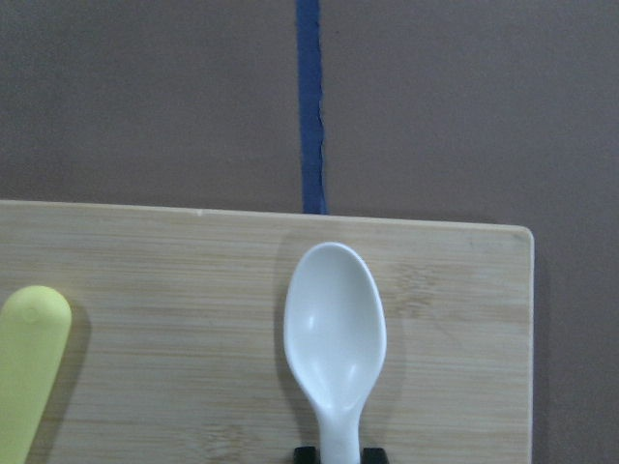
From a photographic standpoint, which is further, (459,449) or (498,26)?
(498,26)

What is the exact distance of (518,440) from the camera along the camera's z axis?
6.28 inches

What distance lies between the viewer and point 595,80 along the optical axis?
0.600ft

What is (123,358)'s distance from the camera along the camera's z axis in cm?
15.5

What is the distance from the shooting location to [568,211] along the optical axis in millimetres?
178

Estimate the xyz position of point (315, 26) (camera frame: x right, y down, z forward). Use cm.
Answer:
(0.2, -8.4, 18.1)

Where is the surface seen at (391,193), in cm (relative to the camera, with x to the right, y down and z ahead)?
(3.2, -1.6, 17.7)

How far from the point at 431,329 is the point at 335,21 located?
0.412ft

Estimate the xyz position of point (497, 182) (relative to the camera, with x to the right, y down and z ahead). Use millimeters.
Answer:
(74, -21, 178)

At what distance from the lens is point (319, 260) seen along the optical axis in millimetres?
154

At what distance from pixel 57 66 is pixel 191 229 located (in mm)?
88

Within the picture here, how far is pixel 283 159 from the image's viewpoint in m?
0.176

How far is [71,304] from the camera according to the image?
15.5 centimetres

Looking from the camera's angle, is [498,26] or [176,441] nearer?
[176,441]

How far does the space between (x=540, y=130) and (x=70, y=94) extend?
18.7 centimetres

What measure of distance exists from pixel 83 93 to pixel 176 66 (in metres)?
0.038

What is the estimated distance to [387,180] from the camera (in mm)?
177

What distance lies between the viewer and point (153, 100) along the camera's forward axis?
0.177 m

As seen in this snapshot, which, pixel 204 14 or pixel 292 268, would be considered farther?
pixel 204 14

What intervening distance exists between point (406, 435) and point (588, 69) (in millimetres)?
162

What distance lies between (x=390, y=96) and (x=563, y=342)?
0.118 meters
